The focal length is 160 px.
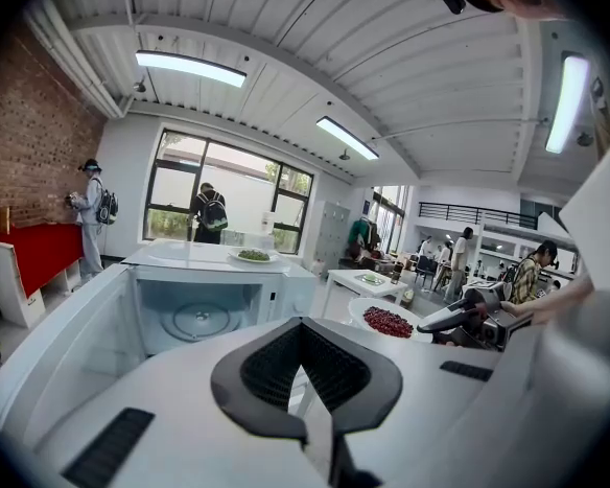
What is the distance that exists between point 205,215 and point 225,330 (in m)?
1.979

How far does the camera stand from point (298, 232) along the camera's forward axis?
4.134 metres

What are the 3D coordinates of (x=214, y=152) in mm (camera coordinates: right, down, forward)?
(-1820, -1874, 2657)

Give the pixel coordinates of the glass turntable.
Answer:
(200, 318)

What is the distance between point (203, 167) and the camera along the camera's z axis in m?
2.611

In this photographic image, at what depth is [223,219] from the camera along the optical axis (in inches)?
80.09

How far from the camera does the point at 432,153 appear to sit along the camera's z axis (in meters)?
2.096

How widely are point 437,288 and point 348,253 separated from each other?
260.0 centimetres

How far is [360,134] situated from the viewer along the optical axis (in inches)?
88.88

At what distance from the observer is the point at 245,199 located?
127.07 inches

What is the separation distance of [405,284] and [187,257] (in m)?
2.024

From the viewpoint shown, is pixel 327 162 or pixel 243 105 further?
pixel 327 162

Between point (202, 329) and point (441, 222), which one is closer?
point (202, 329)

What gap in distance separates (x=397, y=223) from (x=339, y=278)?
5677 millimetres

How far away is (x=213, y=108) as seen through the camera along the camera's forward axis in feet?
6.370

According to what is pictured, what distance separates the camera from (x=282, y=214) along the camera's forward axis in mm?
3800

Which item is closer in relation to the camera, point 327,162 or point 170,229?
point 170,229

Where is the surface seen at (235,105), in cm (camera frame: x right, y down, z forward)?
(-108.5, -222.0, 189.0)
